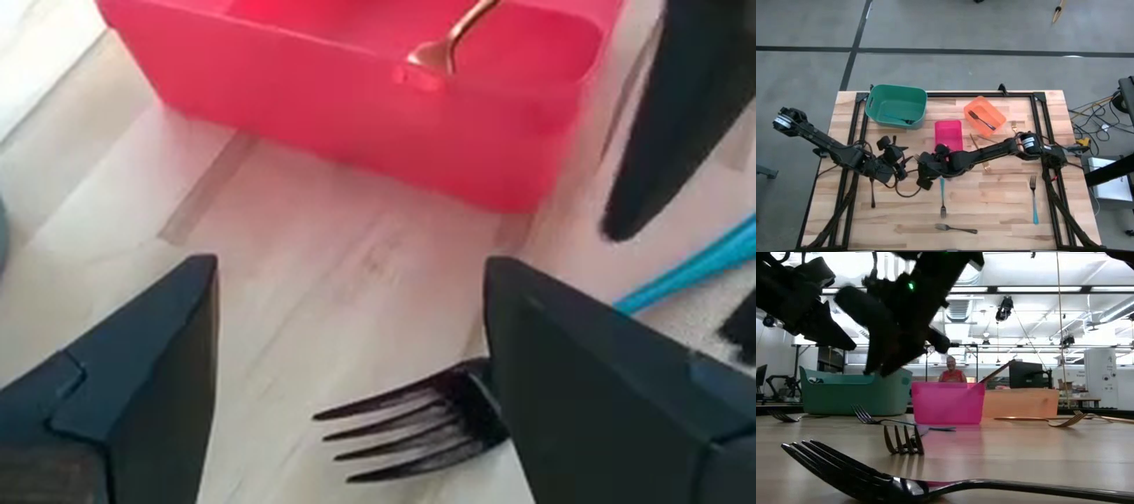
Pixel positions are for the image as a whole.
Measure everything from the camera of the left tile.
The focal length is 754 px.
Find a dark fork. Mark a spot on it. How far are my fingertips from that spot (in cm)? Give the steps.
Where the fingertips would meet: at (354, 287), depth ≈ 11.0 cm
Dark fork: at (416, 414), depth ≈ 22.1 cm
Ahead = object depth - fingertip depth = 22.1 - 11.0 = 11.1 cm
Right of the fingertips ≈ 2.8 cm
Down from the fingertips ≈ 5.7 cm
Straight-line distance = √(ahead² + right² + down²) = √(11.1² + 2.8² + 5.7²) = 12.8 cm
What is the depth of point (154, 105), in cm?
32.4
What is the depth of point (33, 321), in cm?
26.3
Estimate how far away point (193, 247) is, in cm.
27.3
